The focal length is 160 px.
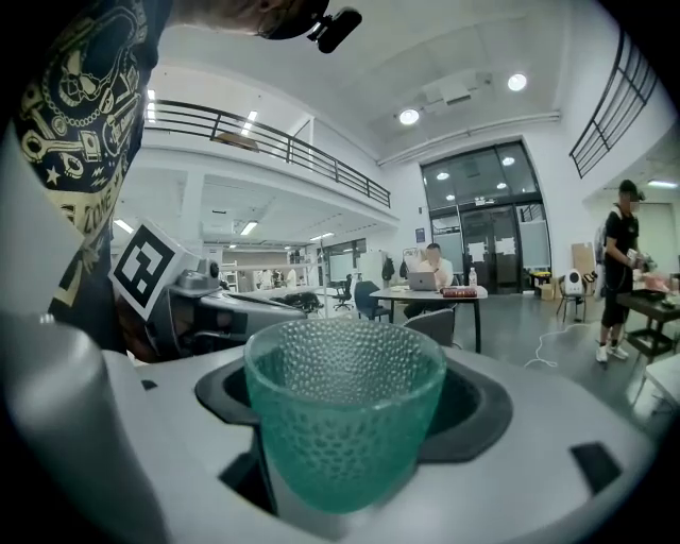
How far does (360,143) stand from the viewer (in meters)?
4.22

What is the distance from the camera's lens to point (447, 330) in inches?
26.74

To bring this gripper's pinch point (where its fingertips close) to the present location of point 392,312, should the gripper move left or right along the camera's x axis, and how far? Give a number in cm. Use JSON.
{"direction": "right", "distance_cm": 67.7}

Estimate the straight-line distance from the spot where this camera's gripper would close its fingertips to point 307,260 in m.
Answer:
2.93

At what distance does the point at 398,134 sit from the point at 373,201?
2532 mm

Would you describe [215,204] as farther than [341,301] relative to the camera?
No

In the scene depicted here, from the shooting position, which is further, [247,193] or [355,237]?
[355,237]

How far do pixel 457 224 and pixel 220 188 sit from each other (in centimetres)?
582.0

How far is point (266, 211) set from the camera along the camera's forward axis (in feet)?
10.71

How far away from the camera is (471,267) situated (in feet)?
12.85

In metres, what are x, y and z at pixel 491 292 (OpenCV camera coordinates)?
(4.114, 0.684, 3.530)

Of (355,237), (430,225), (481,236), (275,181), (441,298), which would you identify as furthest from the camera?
(355,237)

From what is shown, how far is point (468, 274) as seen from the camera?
156.42 inches

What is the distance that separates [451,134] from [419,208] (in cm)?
256.2

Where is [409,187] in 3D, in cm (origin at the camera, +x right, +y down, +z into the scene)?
(215.0, -270.3, 478.1)

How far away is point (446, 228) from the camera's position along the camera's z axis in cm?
433.9

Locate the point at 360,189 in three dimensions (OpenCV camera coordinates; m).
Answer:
(0.432, -2.182, 4.136)

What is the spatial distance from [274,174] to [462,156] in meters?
5.46

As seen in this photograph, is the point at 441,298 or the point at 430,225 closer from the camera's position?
the point at 441,298

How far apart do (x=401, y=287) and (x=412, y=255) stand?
3.08 meters

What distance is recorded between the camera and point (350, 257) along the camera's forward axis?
19.963ft

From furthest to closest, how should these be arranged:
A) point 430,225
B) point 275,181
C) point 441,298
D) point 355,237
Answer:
point 355,237 > point 430,225 > point 275,181 > point 441,298

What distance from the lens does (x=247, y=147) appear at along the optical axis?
6.321ft

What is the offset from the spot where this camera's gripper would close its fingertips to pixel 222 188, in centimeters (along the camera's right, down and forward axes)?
(-206.8, -140.8, 203.7)

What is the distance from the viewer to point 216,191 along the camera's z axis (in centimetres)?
218.0

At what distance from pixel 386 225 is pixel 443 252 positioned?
1991 mm

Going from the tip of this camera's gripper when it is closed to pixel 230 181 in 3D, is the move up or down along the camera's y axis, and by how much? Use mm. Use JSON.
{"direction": "up", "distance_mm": 1261}
